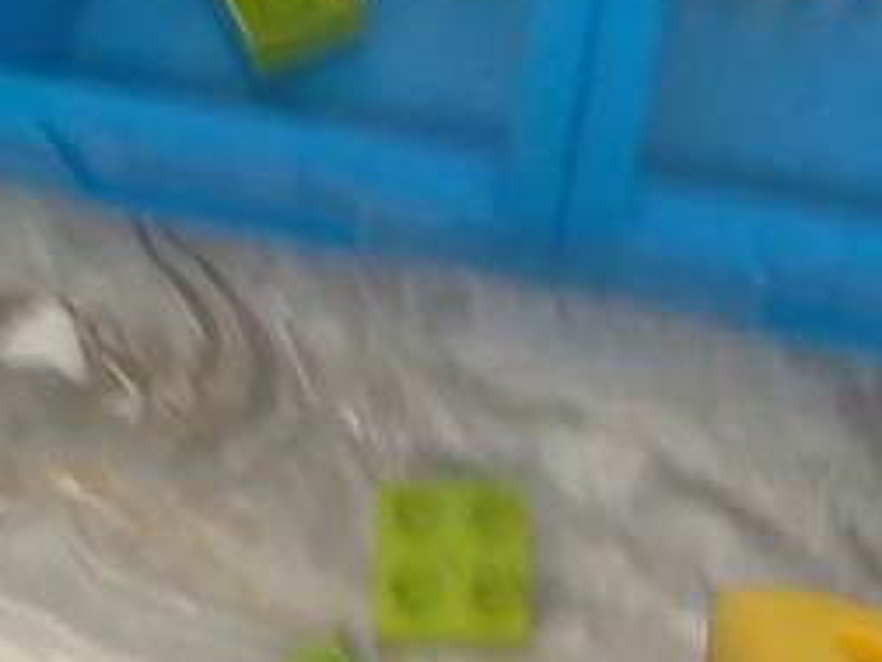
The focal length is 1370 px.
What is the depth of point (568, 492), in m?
0.303
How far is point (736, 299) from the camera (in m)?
0.282
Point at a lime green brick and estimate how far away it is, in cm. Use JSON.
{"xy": [453, 537], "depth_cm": 28.2}
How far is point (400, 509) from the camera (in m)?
0.287
